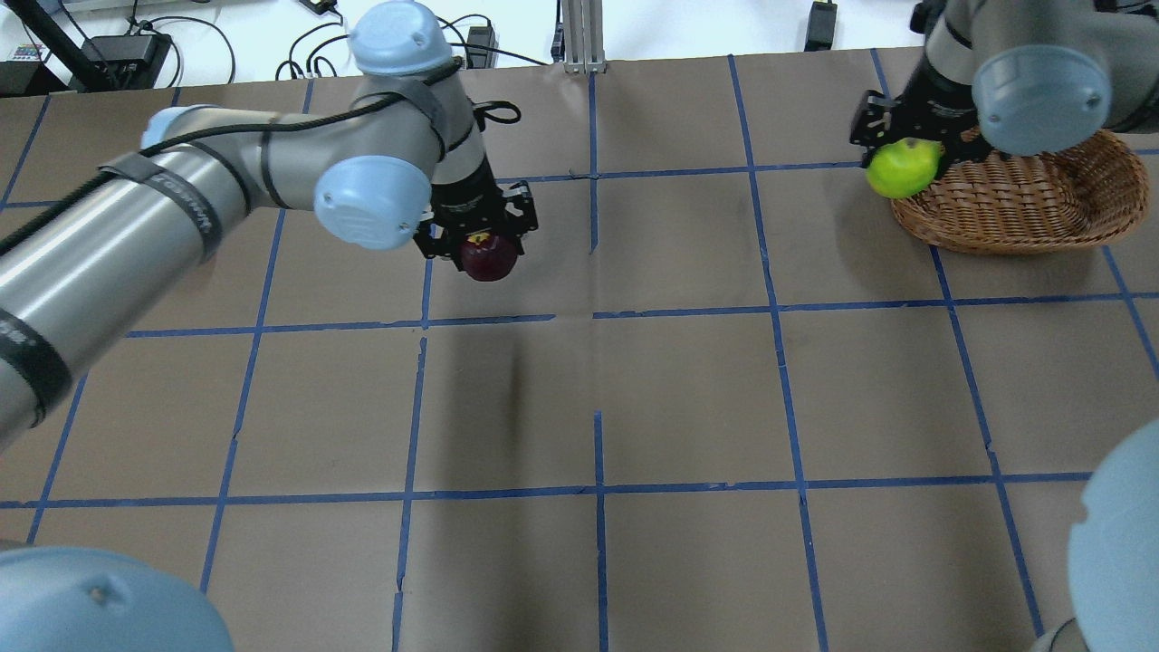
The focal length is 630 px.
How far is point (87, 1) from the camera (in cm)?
131.1
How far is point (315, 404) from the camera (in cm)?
85.4
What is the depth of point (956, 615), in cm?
71.3
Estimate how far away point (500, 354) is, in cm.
86.9
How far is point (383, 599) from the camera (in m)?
0.746
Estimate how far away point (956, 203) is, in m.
0.905
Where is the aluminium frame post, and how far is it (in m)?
(583, 20), 0.974 m
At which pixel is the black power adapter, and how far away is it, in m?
(822, 20), 1.169 m
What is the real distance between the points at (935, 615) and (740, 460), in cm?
26.7
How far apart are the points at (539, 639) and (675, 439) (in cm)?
28.3
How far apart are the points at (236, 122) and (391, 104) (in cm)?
11.7
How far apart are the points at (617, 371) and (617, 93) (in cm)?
49.0
